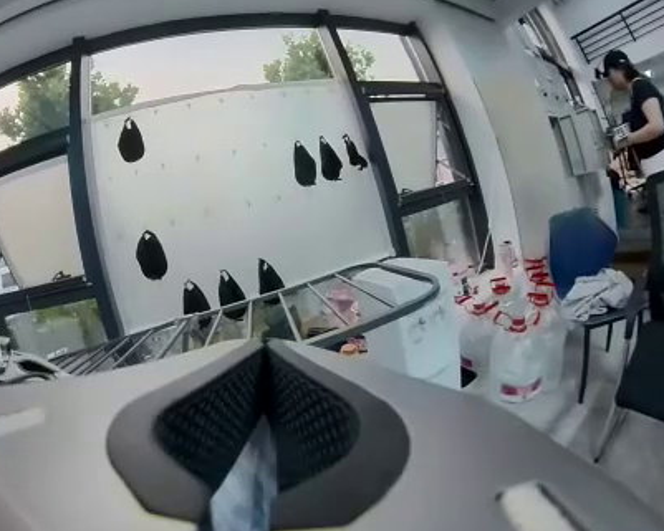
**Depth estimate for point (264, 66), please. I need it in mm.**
~1219mm

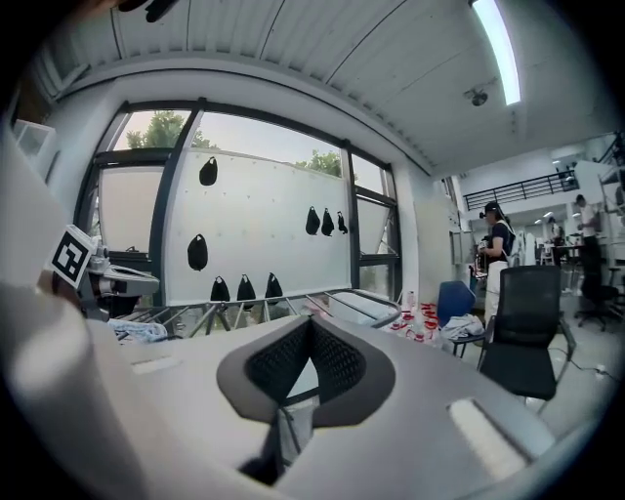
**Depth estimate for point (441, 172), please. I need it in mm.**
~2255mm

